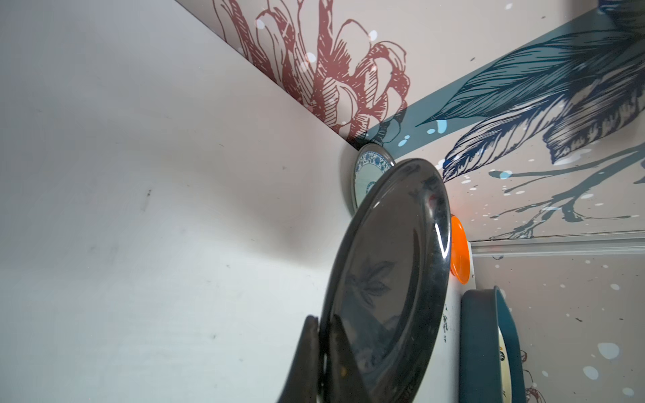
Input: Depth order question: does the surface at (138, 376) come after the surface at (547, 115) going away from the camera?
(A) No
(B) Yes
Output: A
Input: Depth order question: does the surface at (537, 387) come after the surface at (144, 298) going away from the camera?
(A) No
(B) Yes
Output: B
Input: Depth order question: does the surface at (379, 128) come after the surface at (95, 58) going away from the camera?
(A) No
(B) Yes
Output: B
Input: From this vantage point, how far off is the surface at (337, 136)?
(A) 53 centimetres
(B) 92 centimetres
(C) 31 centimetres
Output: C
